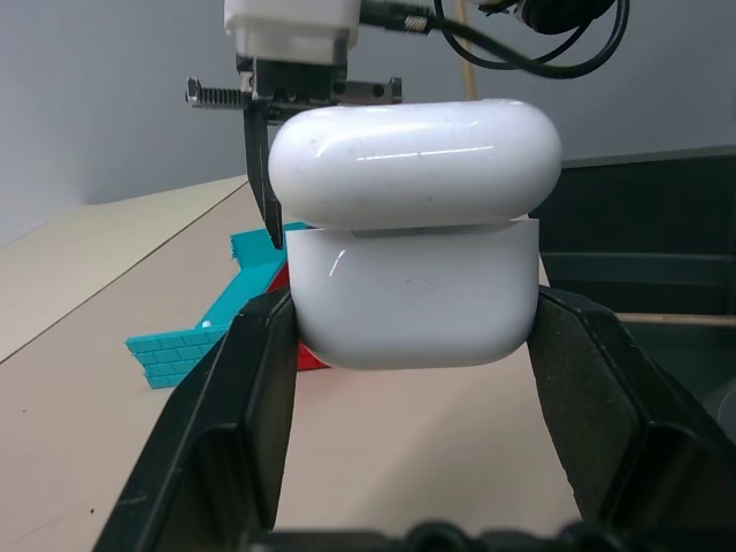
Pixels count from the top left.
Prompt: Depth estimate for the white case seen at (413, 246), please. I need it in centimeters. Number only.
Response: 8.1

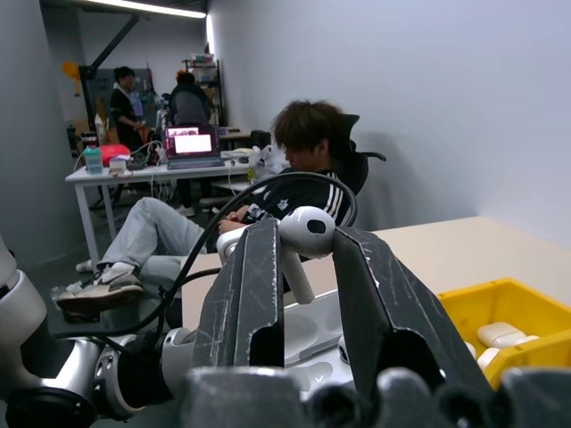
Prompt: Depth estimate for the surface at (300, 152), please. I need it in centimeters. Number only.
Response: 117.5

